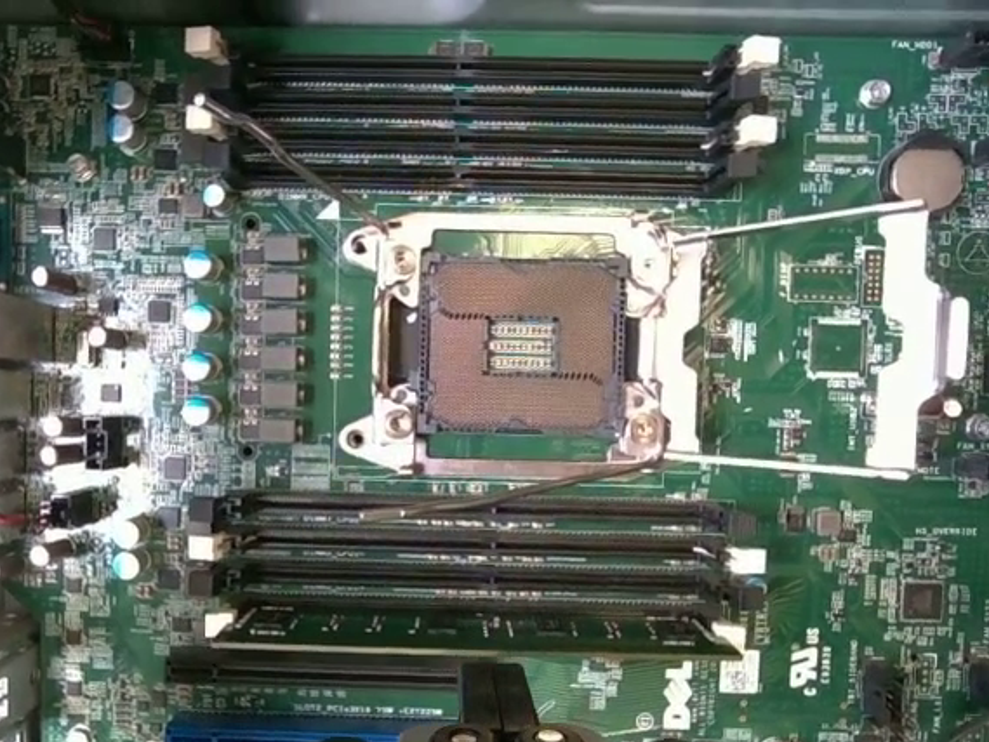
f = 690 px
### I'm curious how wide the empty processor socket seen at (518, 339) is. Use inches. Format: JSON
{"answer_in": 2.3}

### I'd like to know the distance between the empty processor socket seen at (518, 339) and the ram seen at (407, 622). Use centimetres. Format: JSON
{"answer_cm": 8.6}

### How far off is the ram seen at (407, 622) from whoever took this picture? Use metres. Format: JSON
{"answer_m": 0.189}

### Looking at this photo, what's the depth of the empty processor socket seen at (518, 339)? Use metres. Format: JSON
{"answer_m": 0.199}

